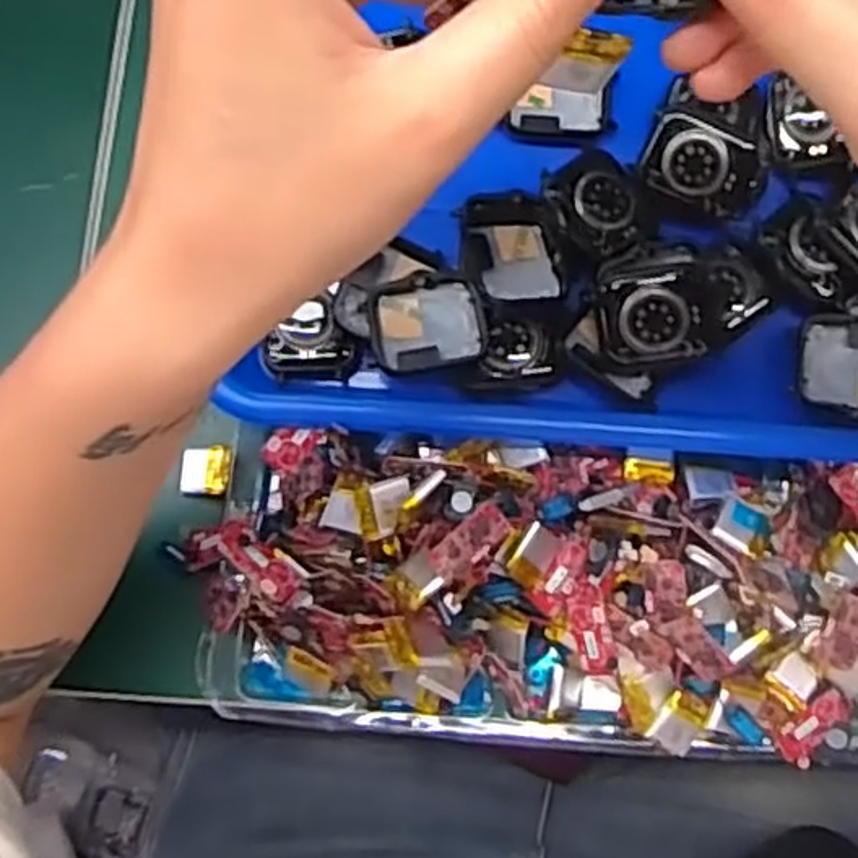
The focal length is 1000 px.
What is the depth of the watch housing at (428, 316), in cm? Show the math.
Endpoints: (371, 324), (486, 324)
Physical size ≈ 4.3 cm
Size in the image = 486 − 371 = 115 px
Distance from the camera = focal length × physical size ÷ size in the image = 1000 × 4.3 ÷ 115 = 37.4 cm
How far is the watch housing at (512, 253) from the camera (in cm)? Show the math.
Endpoints: (512, 191), (512, 303)
Physical size ≈ 4.2 cm
Size in the image = 303 − 191 = 112 px
Distance from the camera = focal length × physical size ÷ size in the image = 1000 × 4.2 ÷ 112 = 37.5 cm
